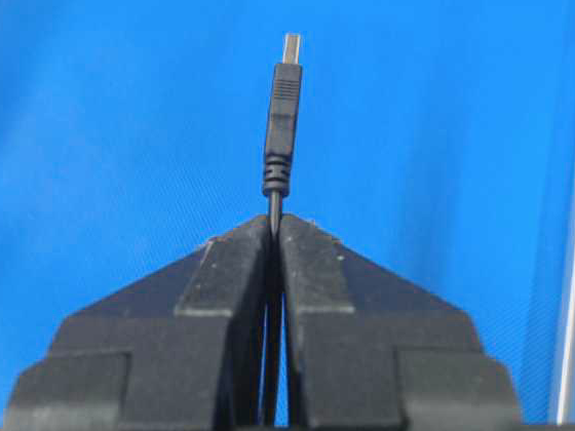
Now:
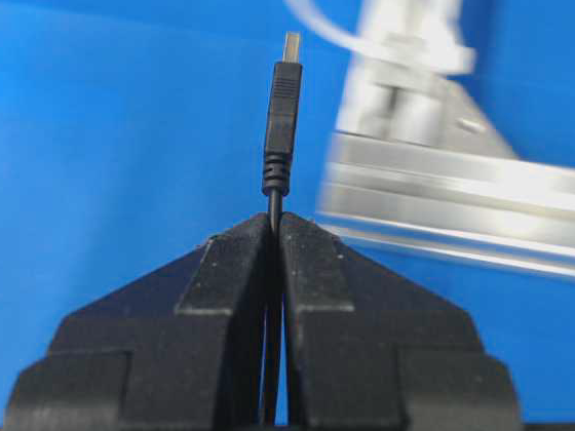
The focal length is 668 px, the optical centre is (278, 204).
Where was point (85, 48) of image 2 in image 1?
out of view
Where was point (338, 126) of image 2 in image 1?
out of view
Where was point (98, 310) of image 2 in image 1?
on the gripper
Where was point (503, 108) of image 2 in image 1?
out of view
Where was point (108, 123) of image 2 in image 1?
out of view
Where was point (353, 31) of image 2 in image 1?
out of view
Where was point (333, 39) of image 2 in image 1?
out of view
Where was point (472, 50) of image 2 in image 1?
out of view
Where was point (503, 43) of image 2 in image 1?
out of view
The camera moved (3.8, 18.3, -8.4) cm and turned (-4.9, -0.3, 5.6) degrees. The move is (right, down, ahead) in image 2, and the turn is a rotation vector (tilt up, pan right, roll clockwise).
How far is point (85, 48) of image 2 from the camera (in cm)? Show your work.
Match in image 1: out of view, so can't triangulate
Depth ~ 27.7 cm
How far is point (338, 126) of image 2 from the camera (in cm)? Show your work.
Match in image 1: out of view, so can't triangulate
Depth ~ 25.6 cm
